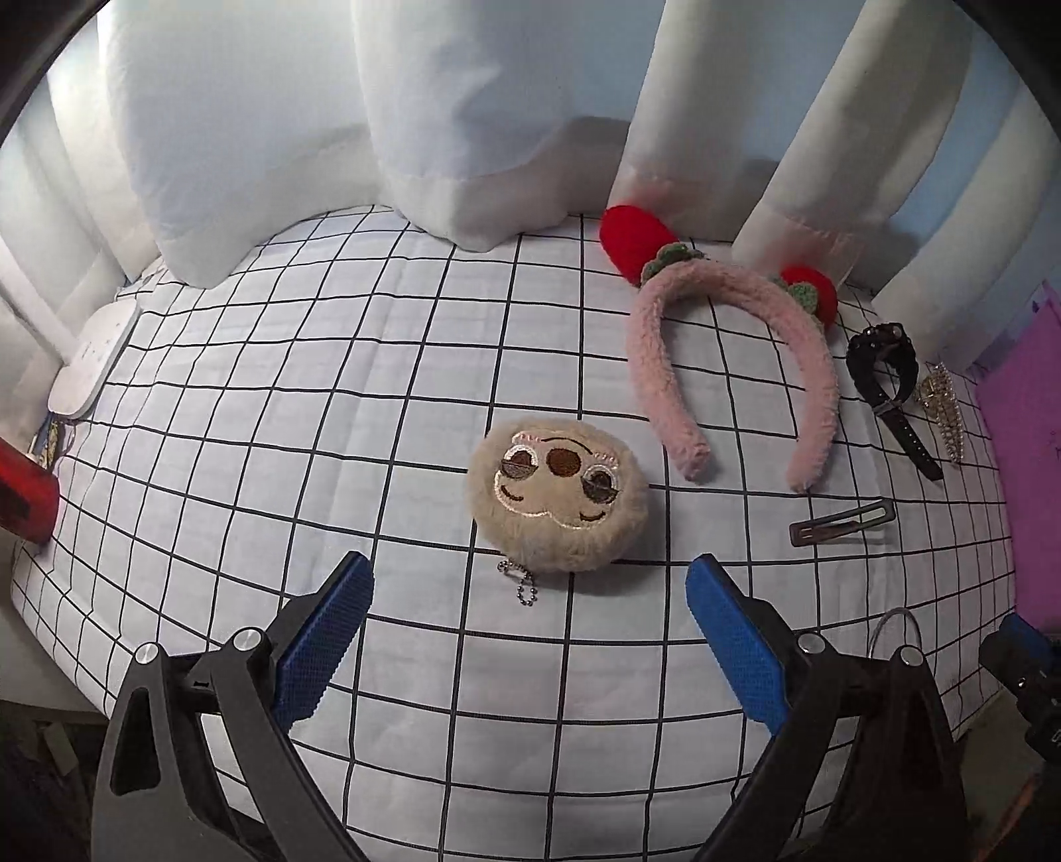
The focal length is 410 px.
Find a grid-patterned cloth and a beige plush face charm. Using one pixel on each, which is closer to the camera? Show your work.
Grid-patterned cloth: at (285, 417), depth ≈ 20.9 cm
Beige plush face charm: at (558, 495), depth ≈ 15.5 cm
Compare the depths: 15.5 < 20.9
Answer: beige plush face charm
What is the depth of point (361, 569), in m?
0.10
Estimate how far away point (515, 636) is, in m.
0.17
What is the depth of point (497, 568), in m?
0.18
